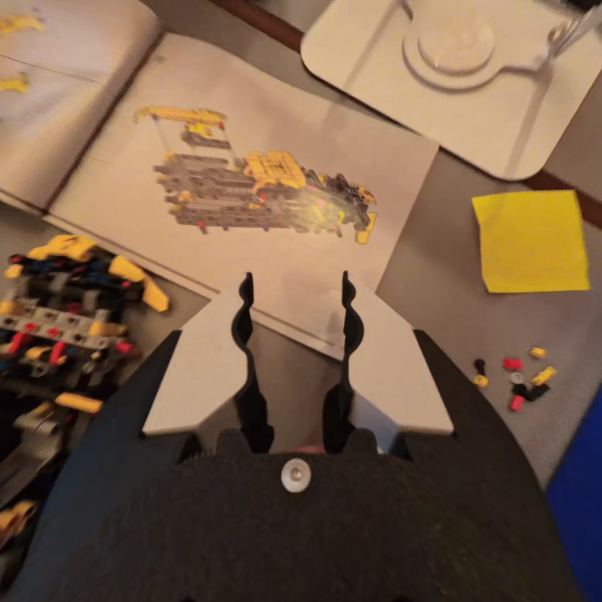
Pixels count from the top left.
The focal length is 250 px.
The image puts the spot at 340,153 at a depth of 20.6 centimetres.
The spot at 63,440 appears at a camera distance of 16.4 centimetres.
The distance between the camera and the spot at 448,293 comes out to 18.9 centimetres.
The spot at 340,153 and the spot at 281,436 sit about 22.1 centimetres from each other.
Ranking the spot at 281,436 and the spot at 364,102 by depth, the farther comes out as the spot at 364,102.
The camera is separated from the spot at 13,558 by 13.8 centimetres.
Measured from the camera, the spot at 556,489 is 16.2 centimetres away.
